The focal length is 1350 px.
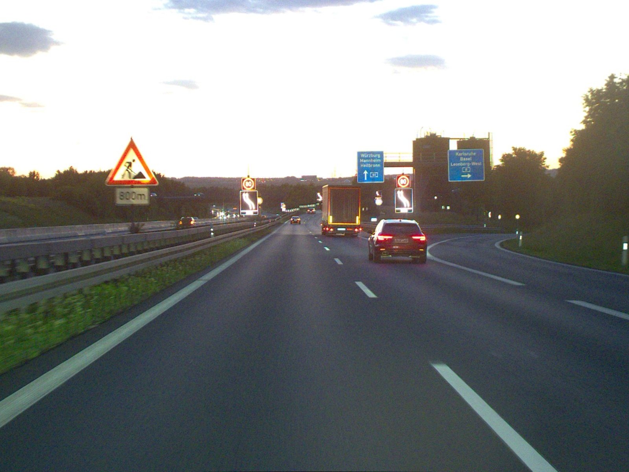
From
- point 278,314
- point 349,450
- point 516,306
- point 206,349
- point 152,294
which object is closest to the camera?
point 349,450

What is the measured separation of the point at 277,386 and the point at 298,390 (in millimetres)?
236

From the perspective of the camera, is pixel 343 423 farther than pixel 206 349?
No

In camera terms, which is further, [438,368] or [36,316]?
[36,316]

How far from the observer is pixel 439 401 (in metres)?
11.1

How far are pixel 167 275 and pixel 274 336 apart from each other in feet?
48.7

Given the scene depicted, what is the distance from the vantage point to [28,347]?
14.8 metres

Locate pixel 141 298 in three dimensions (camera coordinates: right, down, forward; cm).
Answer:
(-306, 110, 2383)

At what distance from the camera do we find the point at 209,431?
9.41 meters

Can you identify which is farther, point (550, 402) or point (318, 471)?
point (550, 402)

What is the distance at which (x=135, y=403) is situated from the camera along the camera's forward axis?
429 inches

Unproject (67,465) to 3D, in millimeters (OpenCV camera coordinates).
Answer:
(-1496, 1384, 8168)

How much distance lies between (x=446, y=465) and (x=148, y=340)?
28.2 feet

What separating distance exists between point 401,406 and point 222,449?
2.39 m

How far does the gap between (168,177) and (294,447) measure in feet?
71.1

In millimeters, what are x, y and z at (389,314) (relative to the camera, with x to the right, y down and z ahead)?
(1146, 1190, 20627)

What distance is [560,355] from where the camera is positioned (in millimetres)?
14829

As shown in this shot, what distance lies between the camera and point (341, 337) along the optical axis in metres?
16.8

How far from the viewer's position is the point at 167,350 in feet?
49.4

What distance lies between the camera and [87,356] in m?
14.3

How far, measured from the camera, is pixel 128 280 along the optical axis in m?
27.0

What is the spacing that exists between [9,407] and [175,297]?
45.2 feet

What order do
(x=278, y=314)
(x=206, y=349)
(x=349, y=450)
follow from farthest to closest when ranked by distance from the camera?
(x=278, y=314) > (x=206, y=349) > (x=349, y=450)
